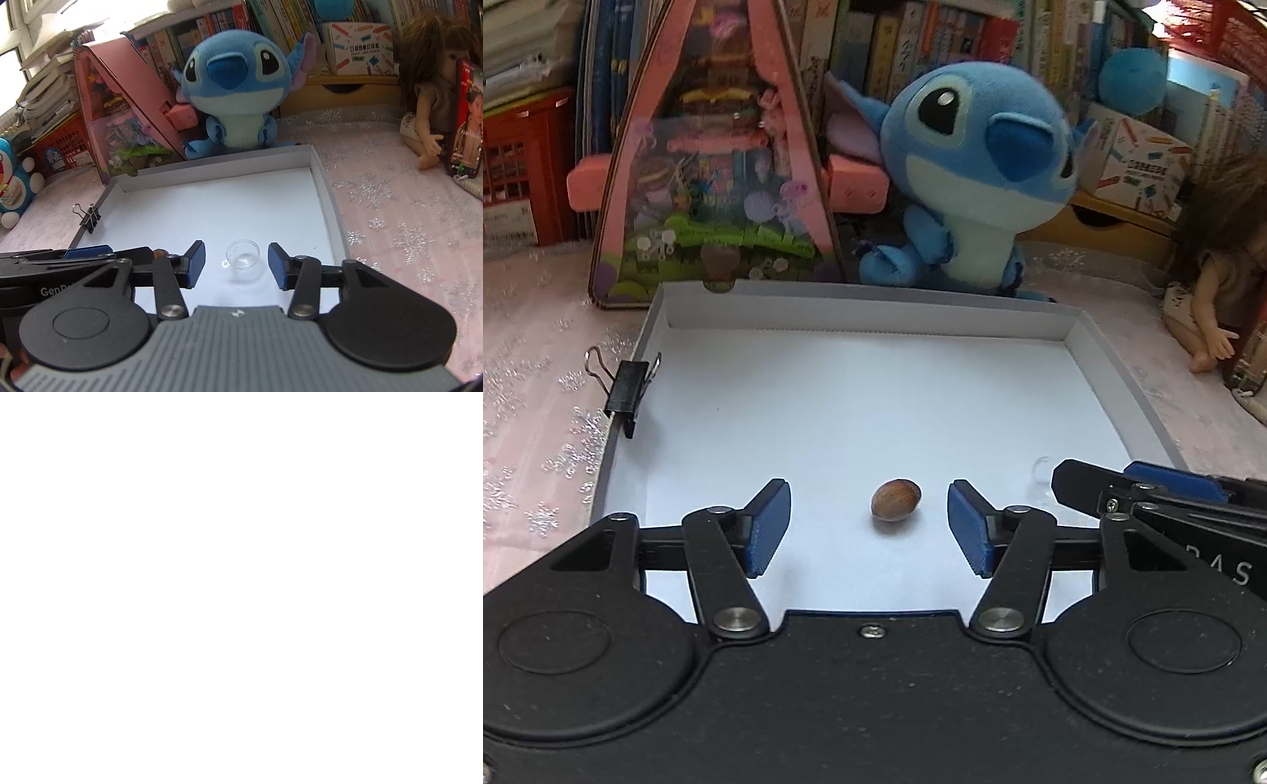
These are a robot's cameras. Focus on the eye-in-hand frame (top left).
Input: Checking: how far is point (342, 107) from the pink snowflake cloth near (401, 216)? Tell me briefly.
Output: My estimate is 220 millimeters.
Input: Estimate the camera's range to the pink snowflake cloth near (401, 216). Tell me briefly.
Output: Maybe 192 millimeters.
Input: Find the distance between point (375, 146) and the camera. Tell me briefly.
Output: 287 millimeters from the camera.
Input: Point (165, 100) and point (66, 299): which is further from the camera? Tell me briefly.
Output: Point (165, 100) lies farther out.
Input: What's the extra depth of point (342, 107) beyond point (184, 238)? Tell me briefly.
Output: Around 96 millimeters, I think.
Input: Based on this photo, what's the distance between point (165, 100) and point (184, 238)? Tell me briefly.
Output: approx 224 millimeters
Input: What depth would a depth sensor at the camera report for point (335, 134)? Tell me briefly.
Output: I'd say 320 millimeters.
